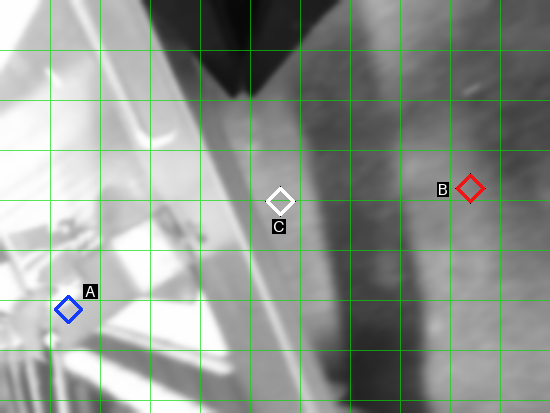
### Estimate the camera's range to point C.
7.6 inches

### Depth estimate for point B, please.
5.2 inches

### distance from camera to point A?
6.5 inches

